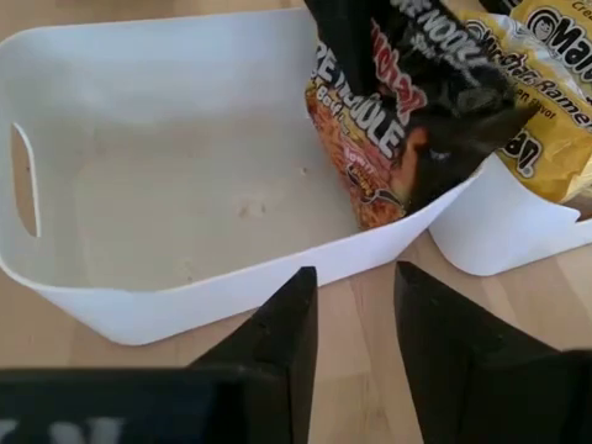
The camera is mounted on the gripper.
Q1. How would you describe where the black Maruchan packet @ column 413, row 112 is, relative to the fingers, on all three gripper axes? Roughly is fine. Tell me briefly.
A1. 0.03 m right, 0.04 m up and 0.08 m forward, gripper frame.

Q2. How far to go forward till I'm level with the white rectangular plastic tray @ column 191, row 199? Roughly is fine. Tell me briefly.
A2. That'd be 0.13 m.

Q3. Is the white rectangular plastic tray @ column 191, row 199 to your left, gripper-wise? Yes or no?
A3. yes

